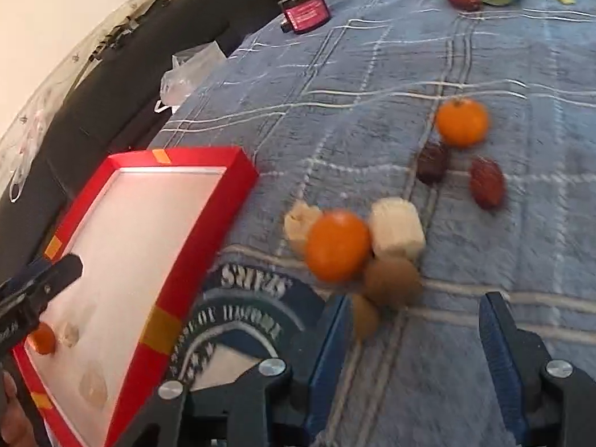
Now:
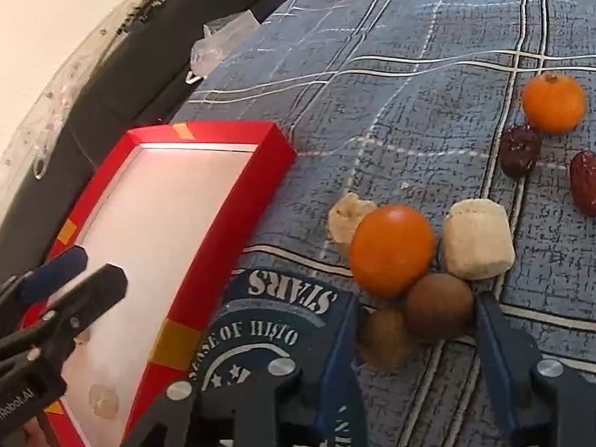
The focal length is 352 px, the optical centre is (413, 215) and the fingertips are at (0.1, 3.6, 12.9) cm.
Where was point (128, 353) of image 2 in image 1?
[117, 347]
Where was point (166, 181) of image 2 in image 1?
[145, 200]
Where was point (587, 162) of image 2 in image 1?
[482, 167]
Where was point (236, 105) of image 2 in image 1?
[206, 133]
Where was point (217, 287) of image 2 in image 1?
[195, 283]
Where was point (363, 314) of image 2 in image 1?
[316, 298]
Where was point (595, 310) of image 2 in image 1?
[491, 281]
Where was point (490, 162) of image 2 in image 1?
[411, 173]
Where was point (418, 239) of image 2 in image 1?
[358, 236]
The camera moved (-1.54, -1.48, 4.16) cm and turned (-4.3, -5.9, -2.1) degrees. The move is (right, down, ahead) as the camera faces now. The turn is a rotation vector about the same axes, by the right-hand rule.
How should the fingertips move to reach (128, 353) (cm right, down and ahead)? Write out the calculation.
Same point in image 1: (117, 347)
Lens distortion: large, but it has little effect on this depth
Corrected for the turn = (117, 347) rotated by (4.3, 5.9, 2.1) degrees = (176, 300)
Disparity in y = 300 − 353 = -53 px
Pixels from centre = 300 − 215 = 85 px
Depth = (focal length × move down − pixels from centre × move ahead) / disparity = (352 × (-1.48) − 85 × 4.16) / (-53) = (-520.96 − 353.6) / (-53) = -874.56 / (-53) = 16.5 cm
Right of the camera ≈ -19.3 cm
Down from the camera ≈ 9.3 cm
Offset = (right, down, depth) − fingertips = (-19.3, 9.3, 16.5) − (0.1, 3.6, 12.9) = (-19.4, 5.7, 3.6) cm
Between the fingers? no
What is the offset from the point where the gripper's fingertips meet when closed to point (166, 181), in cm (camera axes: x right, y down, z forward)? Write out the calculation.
Same point in image 1: (145, 200)
Lens distortion: too large to triangulate
Depth by eye ≈ 24.0 cm
Right of the camera ≈ -20.7 cm
Down from the camera ≈ -2.8 cm
Offset = (right, down, depth) − fingertips = (-20.7, -2.8, 24.0) − (0.1, 3.6, 12.9) = (-20.8, -6.4, 11.1) cm
Between the fingers? no
